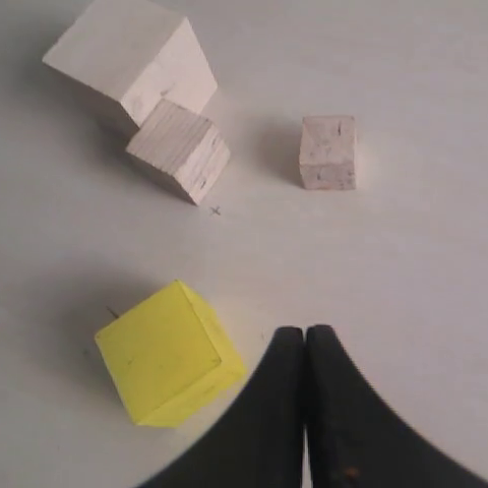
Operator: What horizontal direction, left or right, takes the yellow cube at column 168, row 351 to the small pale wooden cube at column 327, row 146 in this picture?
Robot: Right.
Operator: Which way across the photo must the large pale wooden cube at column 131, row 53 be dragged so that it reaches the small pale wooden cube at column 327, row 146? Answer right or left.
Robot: Right.
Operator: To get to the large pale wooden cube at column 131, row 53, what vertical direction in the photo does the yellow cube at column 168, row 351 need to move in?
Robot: Up.
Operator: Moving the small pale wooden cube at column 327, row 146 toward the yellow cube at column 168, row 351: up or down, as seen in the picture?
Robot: Down.
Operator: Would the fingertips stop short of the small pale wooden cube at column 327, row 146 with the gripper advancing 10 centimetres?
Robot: Yes.
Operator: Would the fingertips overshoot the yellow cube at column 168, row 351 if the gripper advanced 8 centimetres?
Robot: No.
